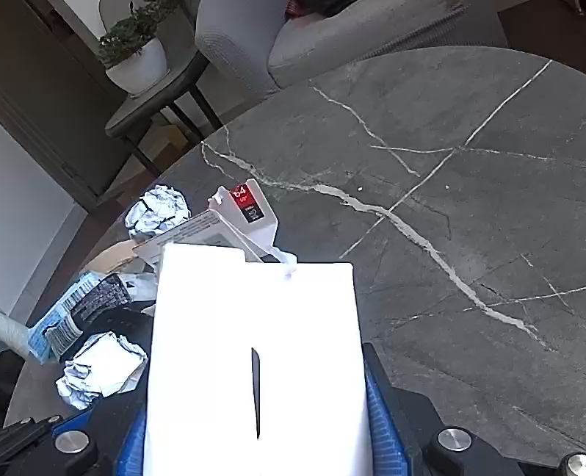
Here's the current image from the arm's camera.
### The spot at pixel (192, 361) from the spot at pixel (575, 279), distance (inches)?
Around 5.3 inches

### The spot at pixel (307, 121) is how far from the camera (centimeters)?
Around 35.2 centimeters

